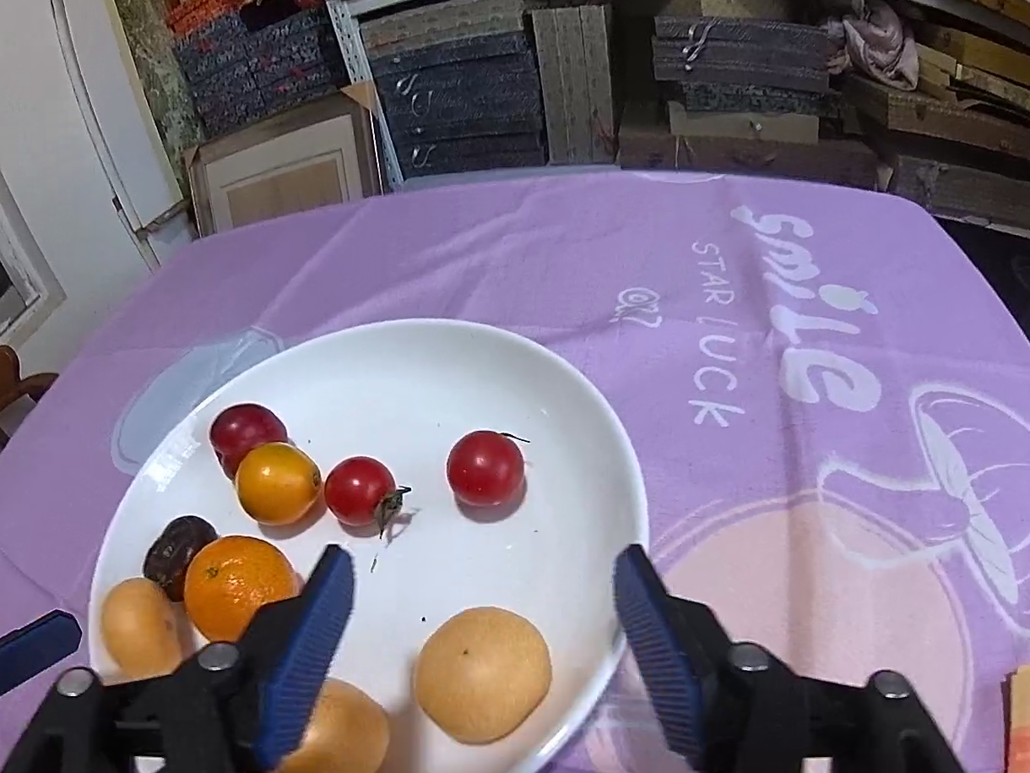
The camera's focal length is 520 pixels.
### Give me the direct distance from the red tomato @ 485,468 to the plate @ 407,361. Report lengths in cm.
10.2 cm

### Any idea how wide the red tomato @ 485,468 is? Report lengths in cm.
3.1 cm

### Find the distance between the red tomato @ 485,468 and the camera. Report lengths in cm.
19.9 cm

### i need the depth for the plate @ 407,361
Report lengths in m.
0.276 m

